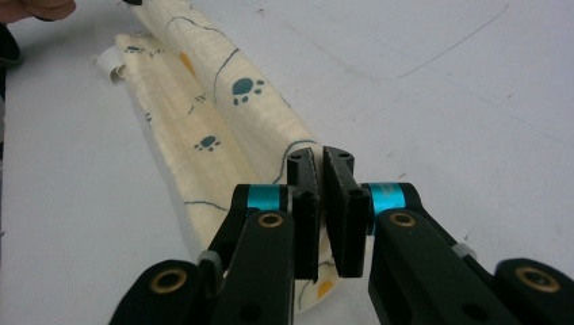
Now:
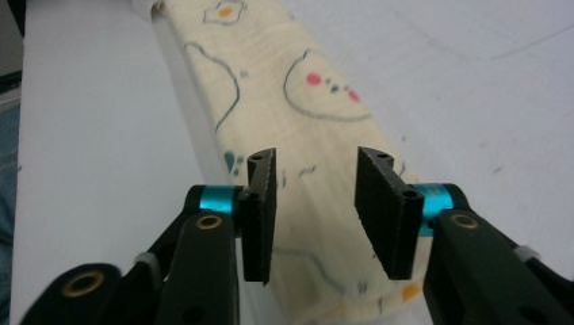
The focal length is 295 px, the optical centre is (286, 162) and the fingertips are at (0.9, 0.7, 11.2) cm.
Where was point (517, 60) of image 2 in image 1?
[419, 76]
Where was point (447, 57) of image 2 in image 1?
[361, 81]
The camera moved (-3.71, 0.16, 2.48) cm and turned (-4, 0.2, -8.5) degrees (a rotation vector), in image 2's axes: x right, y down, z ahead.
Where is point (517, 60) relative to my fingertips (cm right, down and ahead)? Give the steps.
In image 1: (419, 76)
Lens distortion: small
Corrected for the turn = (419, 76) rotated by (4, -0.2, 8.5) degrees = (434, 75)
Parallax in x = 434 - 517 = -83 px
Pixels from centre = 434 - 286 = 148 px
Depth = (focal length · move right - pixels from centre · move ahead) / parallax = (295 · (-3.71) - 148 · 2.48) / (-83) = (-1094.45 - 367.04) / (-83) = -1461.49 / (-83) = 17.6 cm
Right of the camera = (x - centre x) · depth / focal length = (517 - 286) · 17.6 / 295 = 13.8 cm
Down from the camera = (y - centre y) · depth / focal length = (60 - 162) · 17.6 / 295 = -6.1 cm
From the fingertips = (right, down, depth) - fingertips = (13.8, -6.1, 17.6) - (0.9, 0.7, 11.2) = (12.9, -6.8, 6.4) cm
Between the fingers? no
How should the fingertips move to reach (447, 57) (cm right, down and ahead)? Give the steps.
In image 1: (361, 81)
Lens distortion: small
Corrected for the turn = (361, 81) rotated by (4, -0.2, 8.5) degrees = (374, 71)
Parallax in x = 374 - 447 = -73 px
Pixels from centre = 374 - 286 = 88 px
Depth = (focal length · move right - pixels from centre · move ahead) / parallax = (295 · (-3.71) - 88 · 2.48) / (-73) = (-1094.45 - 218.24) / (-73) = -1312.69 / (-73) = 18.0 cm
Right of the camera = (x - centre x) · depth / focal length = (447 - 286) · 18.0 / 295 = 9.8 cm
Down from the camera = (y - centre y) · depth / focal length = (57 - 162) · 18.0 / 295 = -6.4 cm
From the fingertips = (right, down, depth) - fingertips = (9.8, -6.4, 18.0) - (0.9, 0.7, 11.2) = (8.9, -7.1, 6.8) cm
Between the fingers? no
